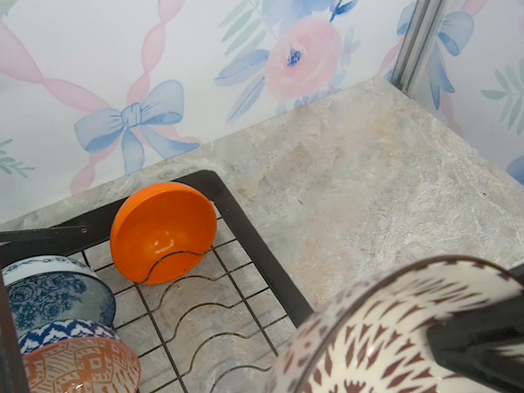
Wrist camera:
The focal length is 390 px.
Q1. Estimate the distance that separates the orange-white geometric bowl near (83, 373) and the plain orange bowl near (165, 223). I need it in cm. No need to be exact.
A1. Approximately 15 cm.

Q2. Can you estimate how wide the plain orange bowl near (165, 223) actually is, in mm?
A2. Approximately 112 mm.

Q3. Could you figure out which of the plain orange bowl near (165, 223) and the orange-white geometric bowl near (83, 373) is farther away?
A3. The plain orange bowl.

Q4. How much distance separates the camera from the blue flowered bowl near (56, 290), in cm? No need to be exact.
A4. Approximately 38 cm.

